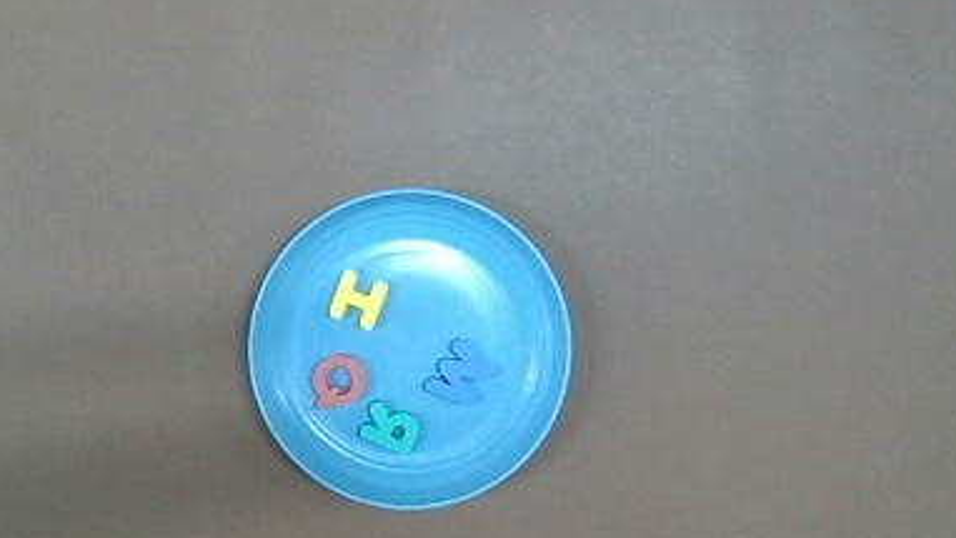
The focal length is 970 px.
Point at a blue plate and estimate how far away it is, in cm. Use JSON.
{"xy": [411, 319], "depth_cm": 60.9}
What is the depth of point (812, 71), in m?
0.613
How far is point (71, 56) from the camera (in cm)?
60.4
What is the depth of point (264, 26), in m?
0.606
